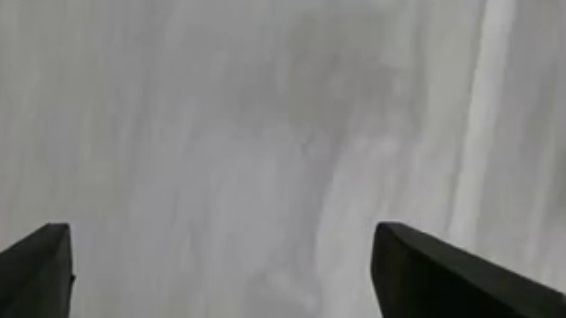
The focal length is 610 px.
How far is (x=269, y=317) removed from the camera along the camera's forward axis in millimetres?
306

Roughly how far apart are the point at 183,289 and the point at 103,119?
95 mm

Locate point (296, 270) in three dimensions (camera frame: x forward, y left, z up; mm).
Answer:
(301, -5, -54)

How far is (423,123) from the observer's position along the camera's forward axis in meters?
0.287

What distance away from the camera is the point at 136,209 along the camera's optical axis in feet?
0.983

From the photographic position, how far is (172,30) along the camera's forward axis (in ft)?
0.932

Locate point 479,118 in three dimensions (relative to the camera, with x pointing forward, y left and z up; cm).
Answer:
(28.6, -8.4, 1.8)

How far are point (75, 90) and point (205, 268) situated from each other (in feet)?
0.365

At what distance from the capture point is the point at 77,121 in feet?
0.962

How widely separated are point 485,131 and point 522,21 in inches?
1.91

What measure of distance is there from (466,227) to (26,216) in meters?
0.216

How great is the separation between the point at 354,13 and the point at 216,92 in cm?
7.1

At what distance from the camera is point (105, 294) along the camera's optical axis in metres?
0.308

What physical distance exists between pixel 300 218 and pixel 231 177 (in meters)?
0.038

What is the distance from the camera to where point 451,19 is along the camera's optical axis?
0.915 feet

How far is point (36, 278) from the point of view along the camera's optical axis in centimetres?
7.9

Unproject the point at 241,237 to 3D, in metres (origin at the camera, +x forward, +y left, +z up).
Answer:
(0.299, 0.022, -0.038)

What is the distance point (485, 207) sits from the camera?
29.2cm
